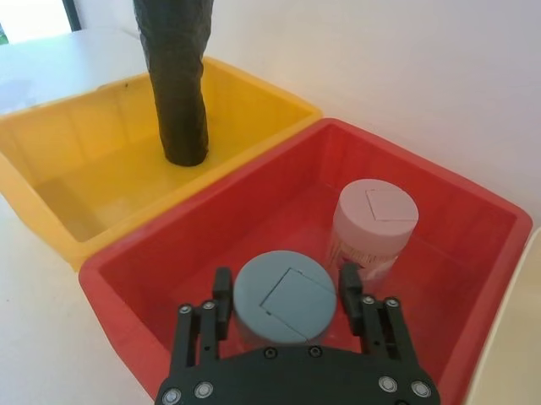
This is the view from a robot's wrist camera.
From this vantage point, how far off is the grey-lidded jar near (283, 297) (centimetres)?
Answer: 14.6
Am I right that pixel (19, 81) is closer to the camera than pixel (471, 47), or not? (Y/N)
Answer: N
Of pixel (172, 245) and pixel (450, 91), which sits deeper in the scene?
Answer: pixel (450, 91)
Of pixel (435, 290) and pixel (81, 221), which lies nearer to the camera?
Answer: pixel (435, 290)
What depth does the camera see pixel (279, 230) at (centimetres)?
Answer: 28.0
